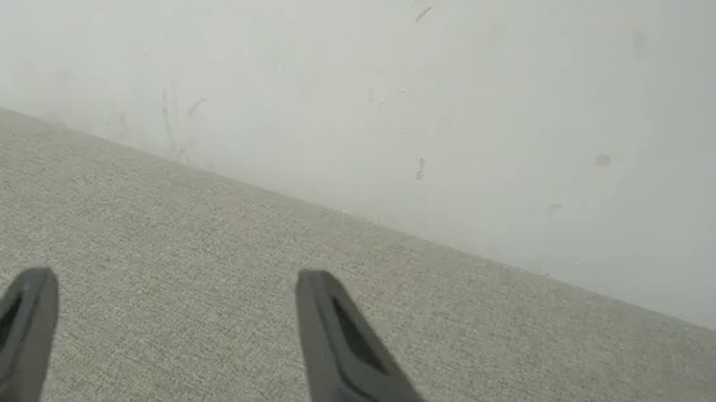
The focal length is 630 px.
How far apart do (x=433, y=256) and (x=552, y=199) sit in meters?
0.160

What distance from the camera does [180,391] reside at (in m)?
0.272

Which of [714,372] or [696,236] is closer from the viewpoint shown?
[714,372]

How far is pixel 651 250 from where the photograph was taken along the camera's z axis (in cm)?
54.6

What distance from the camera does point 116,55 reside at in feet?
2.039

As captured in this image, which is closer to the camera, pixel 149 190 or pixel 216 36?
pixel 149 190

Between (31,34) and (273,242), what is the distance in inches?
17.66

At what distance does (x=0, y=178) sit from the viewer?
1.335 ft

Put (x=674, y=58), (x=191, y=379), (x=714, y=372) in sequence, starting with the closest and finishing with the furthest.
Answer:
(x=191, y=379)
(x=714, y=372)
(x=674, y=58)

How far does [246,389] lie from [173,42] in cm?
41.3

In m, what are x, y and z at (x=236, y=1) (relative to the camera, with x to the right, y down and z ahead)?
(-0.106, -0.179, 0.555)

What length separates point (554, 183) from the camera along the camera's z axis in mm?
544

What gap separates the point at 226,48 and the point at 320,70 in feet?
0.307

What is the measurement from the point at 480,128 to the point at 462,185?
53 mm

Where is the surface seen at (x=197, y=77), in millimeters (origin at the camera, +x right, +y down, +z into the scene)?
(-155, -122, 603)

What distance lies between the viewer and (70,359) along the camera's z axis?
0.887 ft

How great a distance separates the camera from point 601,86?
503 mm

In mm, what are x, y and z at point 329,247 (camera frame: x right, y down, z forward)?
(-19, 30, 415)

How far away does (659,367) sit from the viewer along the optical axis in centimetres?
38.2

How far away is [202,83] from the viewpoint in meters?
0.603

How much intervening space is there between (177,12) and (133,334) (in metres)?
0.381

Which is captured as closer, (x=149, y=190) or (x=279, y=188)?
(x=149, y=190)

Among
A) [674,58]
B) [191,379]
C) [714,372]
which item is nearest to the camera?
[191,379]
